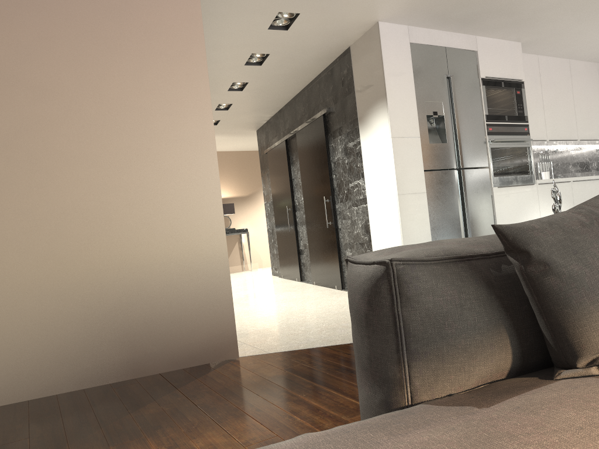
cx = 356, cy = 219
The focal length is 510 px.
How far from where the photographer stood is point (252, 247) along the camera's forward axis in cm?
1079

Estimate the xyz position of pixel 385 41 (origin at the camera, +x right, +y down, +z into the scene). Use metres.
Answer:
(0.26, -1.58, 4.56)

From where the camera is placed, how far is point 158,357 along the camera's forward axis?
119 inches

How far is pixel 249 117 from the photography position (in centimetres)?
778

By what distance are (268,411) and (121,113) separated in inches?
76.3

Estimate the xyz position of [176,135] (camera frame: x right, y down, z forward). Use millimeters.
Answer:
(-1090, -512, 3133)

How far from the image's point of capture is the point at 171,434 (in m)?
2.05

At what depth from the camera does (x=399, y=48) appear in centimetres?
465

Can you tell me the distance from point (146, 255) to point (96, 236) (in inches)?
11.4

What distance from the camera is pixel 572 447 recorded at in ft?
2.31

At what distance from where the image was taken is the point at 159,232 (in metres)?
3.07

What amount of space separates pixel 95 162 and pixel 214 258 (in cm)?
87

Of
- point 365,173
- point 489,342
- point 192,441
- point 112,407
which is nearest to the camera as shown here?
point 489,342

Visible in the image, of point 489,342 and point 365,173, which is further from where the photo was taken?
point 365,173

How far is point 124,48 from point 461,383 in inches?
113

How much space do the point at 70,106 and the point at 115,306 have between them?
3.82 ft

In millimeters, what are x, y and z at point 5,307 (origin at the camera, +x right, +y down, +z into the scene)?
(-1870, 469, 2744)

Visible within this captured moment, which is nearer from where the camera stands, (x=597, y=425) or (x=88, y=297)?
(x=597, y=425)

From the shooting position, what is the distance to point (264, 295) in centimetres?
618

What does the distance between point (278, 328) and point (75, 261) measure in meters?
1.60

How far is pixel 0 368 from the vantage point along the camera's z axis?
2.72 meters

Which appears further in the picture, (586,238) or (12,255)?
(12,255)

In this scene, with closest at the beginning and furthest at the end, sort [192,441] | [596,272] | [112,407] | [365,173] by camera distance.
[596,272] → [192,441] → [112,407] → [365,173]
